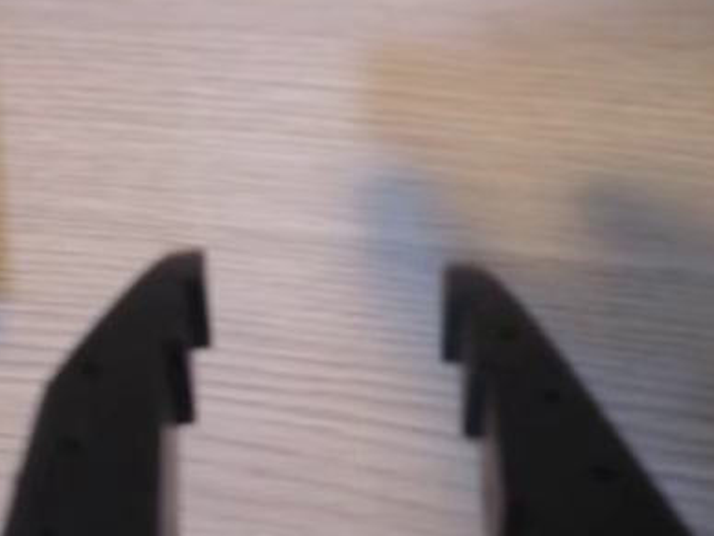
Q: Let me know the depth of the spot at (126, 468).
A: 85 millimeters.
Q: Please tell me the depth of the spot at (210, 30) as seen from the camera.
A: 157 millimeters.
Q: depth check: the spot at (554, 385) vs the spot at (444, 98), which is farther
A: The spot at (444, 98).
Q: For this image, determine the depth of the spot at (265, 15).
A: 156 millimeters.
